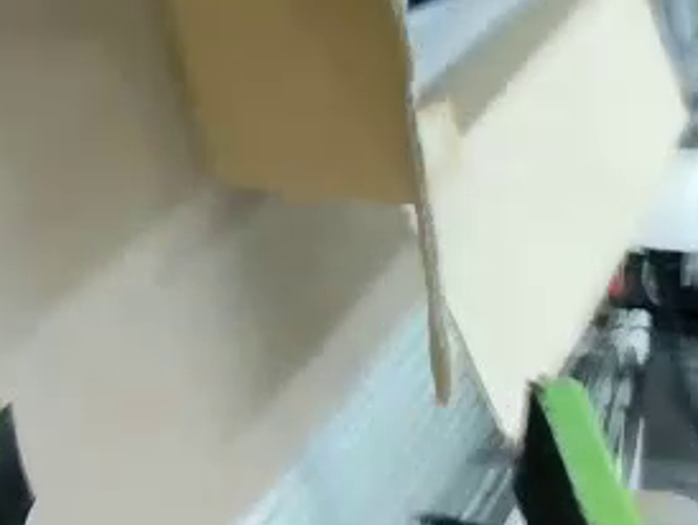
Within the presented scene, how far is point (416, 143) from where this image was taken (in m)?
0.345

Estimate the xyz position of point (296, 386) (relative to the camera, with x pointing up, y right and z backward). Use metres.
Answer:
(-0.068, -0.027, -0.504)

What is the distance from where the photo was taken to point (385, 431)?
37.20 inches

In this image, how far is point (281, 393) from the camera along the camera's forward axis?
19.37 inches

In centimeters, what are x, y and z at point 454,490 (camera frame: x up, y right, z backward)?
(-28.8, 13.8, -114.7)

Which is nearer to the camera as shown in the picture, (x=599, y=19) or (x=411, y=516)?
(x=599, y=19)

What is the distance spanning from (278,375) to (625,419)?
3.345ft

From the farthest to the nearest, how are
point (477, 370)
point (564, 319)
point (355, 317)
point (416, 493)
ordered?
point (416, 493)
point (355, 317)
point (564, 319)
point (477, 370)

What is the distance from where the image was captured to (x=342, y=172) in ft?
1.210

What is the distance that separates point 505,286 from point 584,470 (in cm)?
30.1

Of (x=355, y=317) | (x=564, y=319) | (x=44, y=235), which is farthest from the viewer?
(x=355, y=317)

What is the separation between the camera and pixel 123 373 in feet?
1.258

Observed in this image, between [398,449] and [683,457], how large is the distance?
269.6 cm

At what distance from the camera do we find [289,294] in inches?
19.02

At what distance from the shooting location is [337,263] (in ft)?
1.700

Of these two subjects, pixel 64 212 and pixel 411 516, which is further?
pixel 411 516

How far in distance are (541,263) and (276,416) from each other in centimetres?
16.1

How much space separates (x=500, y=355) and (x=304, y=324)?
0.420ft

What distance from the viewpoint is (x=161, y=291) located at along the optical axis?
0.396 metres

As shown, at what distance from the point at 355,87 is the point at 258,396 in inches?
7.63

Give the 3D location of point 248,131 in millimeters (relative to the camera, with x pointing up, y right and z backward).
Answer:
(55, -42, -385)

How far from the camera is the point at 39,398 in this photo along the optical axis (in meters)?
0.345

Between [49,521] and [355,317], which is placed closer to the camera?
[49,521]
